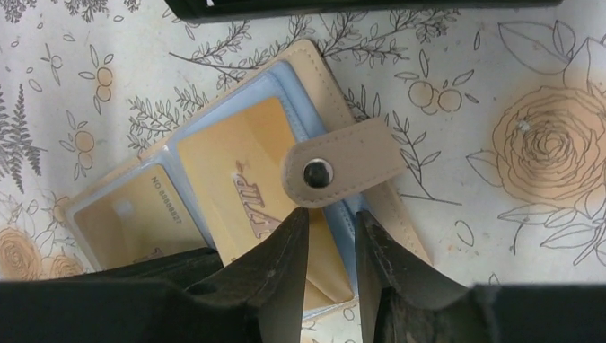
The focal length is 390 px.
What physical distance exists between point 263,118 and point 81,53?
108 millimetres

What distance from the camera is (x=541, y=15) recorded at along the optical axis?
0.120 metres

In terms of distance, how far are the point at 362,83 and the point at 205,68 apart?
0.231 ft

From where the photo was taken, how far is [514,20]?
0.123m

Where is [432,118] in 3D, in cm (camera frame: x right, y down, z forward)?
(4.8, -1.9, 13.9)

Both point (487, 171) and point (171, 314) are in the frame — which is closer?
point (171, 314)

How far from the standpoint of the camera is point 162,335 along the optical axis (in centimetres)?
3.5

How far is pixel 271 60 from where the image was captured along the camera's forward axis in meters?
0.159

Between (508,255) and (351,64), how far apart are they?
0.303 ft

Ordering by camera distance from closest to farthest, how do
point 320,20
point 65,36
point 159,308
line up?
1. point 159,308
2. point 320,20
3. point 65,36

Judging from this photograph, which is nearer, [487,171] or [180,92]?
[487,171]

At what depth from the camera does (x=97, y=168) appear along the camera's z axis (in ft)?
0.678

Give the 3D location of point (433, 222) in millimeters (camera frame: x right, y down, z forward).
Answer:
(50, 19, 146)

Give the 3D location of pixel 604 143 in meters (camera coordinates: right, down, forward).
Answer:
(0.099, -0.009, 0.119)

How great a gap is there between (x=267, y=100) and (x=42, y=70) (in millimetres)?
134

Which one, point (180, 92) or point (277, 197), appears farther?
point (180, 92)

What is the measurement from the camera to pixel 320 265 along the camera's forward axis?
0.157 m

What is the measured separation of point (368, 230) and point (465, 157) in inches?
1.97

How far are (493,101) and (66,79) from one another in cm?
20.0

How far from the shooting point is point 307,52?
150 millimetres

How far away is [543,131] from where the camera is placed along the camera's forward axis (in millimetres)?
126

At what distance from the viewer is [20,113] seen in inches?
8.70

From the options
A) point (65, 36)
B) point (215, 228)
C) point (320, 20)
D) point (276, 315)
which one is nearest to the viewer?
point (276, 315)
